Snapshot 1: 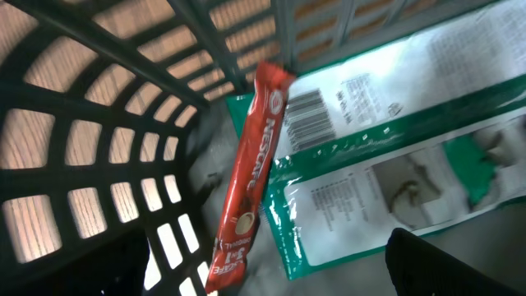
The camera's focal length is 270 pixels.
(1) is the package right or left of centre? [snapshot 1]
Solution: Right.
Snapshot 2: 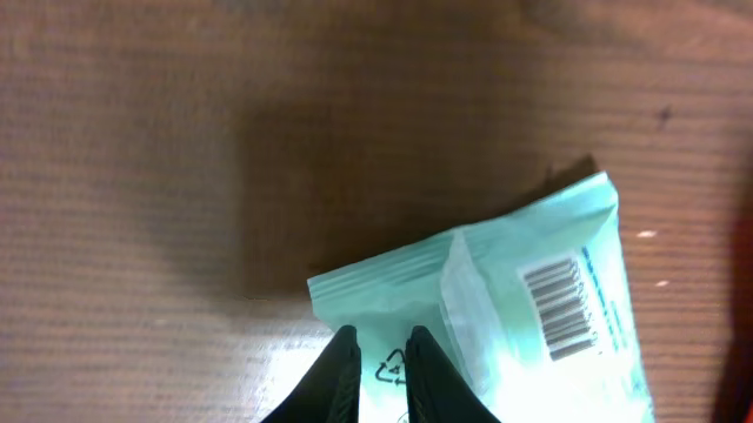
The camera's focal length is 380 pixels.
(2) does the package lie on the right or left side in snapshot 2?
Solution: Right.
